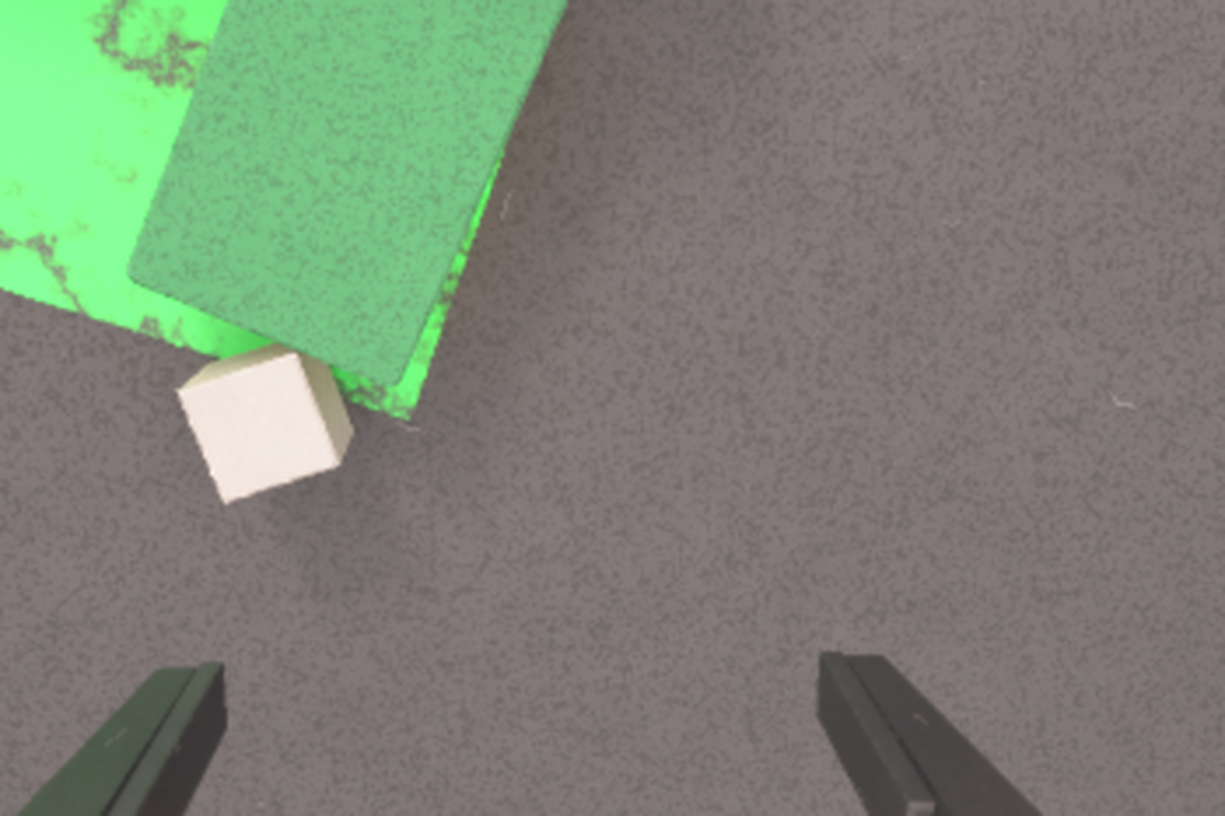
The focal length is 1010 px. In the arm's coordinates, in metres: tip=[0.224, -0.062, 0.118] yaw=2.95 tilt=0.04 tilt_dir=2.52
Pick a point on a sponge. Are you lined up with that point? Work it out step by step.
Sponge: at (348, 117)
Spot straight below the gripper: (498, 369)
Gap right in the picture ≈ -0.030 m
Gap up in the picture ≈ 0.060 m
Picture right, in the arm's axes = (cos(yaw), sin(yaw)) = (cos(2.95), sin(2.95)) = (-0.982, 0.190)
Picture up, in the arm's axes = (-sin(yaw), cos(yaw)) = (-0.190, -0.982)
Move = gap right × picture right + gap up × picture up = -0.030 × (-0.982, 0.190) + 0.060 × (-0.190, -0.982) = (0.018, -0.065) m
Goal = tip + move = (0.224, -0.062) + (0.018, -0.065) = (0.242, -0.127) m
Distance to move = √(0.018² + (-0.065)²) = 0.067 m
Lined up (within 0.02 m)? 0.067 ≥ 0.02, so no
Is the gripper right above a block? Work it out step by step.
Block: at (267, 418)
Spot straight below the gripper: (498, 369)
Gap right in the picture ≈ -0.049 m
Gap up in the picture ≈ -0.002 m
Picture right, in the arm's axes = (cos(yaw), sin(yaw)) = (cos(2.95), sin(2.95)) = (-0.982, 0.190)
Picture up, in the arm's axes = (-sin(yaw), cos(yaw)) = (-0.190, -0.982)
Move = gap right × picture right + gap up × picture up = -0.049 × (-0.982, 0.190) + (-0.002) × (-0.190, -0.982) = (0.048, -0.007) m
Goal = tip + move = (0.224, -0.062) + (0.048, -0.007) = (0.272, -0.069) m
Distance to move = √(0.048² + (-0.007)²) = 0.049 m
Lined up (within 0.02 m)? 0.049 ≥ 0.02, so no
